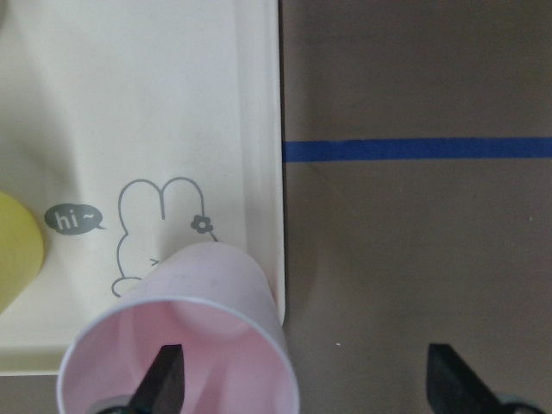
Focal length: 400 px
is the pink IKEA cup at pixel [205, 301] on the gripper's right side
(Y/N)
N
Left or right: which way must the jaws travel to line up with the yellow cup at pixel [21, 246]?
Left, judging by the image.
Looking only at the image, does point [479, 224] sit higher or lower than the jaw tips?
Point [479, 224] is higher in the image.
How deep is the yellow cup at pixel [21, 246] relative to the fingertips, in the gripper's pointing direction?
22 mm in the pointing direction.
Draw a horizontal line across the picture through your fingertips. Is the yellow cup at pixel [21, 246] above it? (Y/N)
Y.
